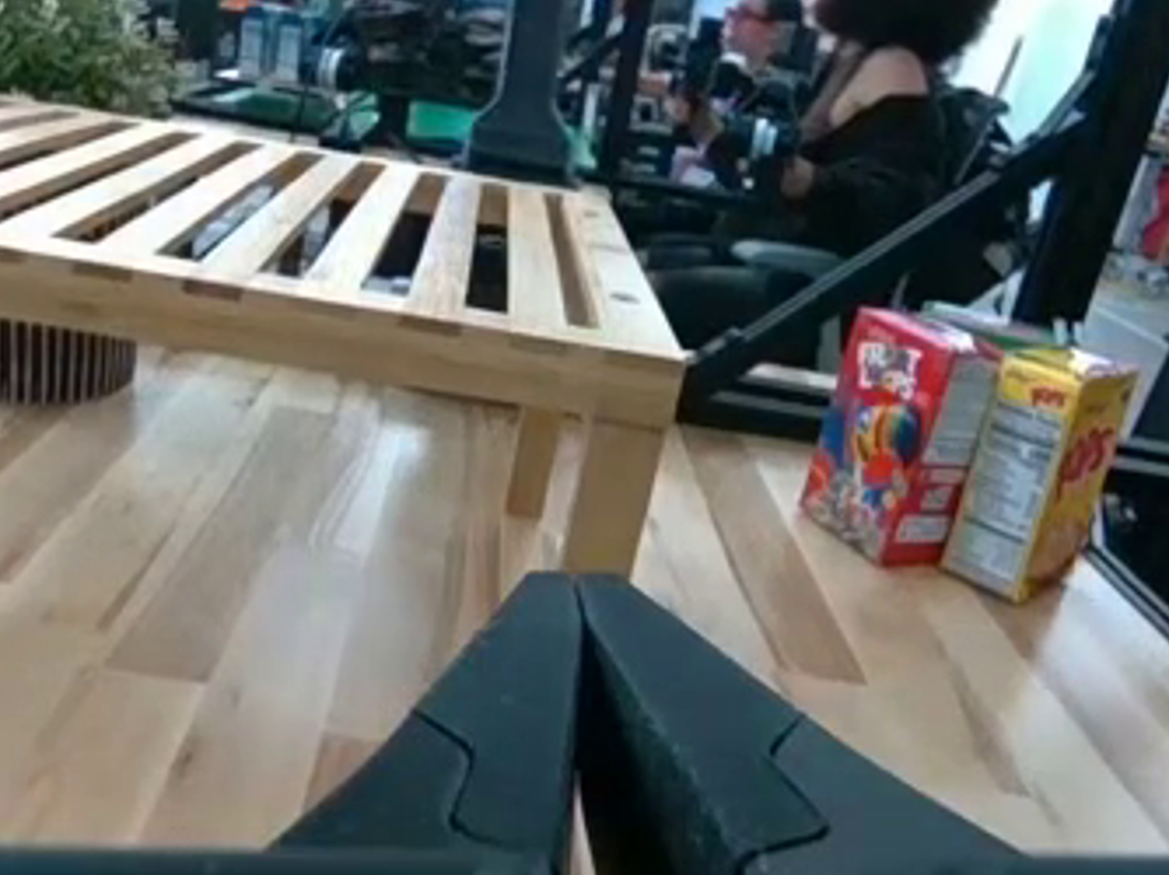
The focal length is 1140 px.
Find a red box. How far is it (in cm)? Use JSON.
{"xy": [911, 400], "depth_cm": 57.9}
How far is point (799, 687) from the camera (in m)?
0.468
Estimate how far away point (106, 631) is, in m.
0.424
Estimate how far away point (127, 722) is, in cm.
37.5
